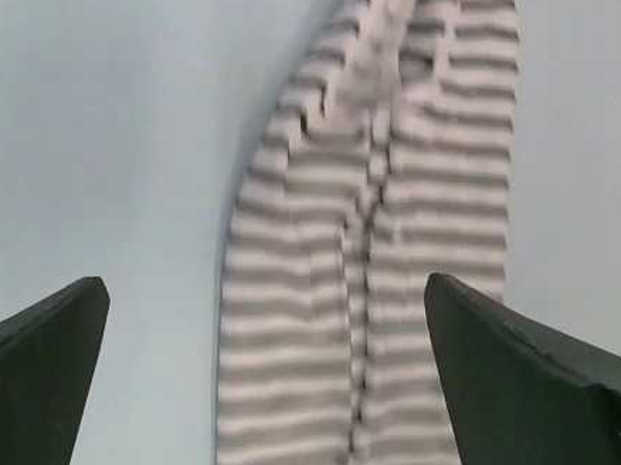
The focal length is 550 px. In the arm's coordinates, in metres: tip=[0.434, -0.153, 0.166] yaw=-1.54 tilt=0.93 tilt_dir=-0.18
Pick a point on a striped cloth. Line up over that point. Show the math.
Striped cloth: at (373, 190)
Where the gripper would land: (189, 261)
Error right in the image ≈ 0.102 m
Error up in the image ≈ 0.037 m
Image right, in the arm's axes = (cos(yaw), sin(yaw)) = (cos(-1.54), sin(-1.54)) = (0.031, -1.000)
Image up, in the arm's axes = (-sin(yaw), cos(yaw)) = (1.000, 0.031)
Move = error right × image right + error up × image up = 0.102 × (0.031, -1.000) + 0.037 × (1.000, 0.031) = (0.040, -0.101) m
Target = tip + move = (0.434, -0.153) + (0.040, -0.101) = (0.474, -0.254) m
Distance to move = √(0.040² + (-0.101)²) = 0.109 m
Lined up to begin with (within 0.02 m)? 0.109 ≥ 0.02, so no
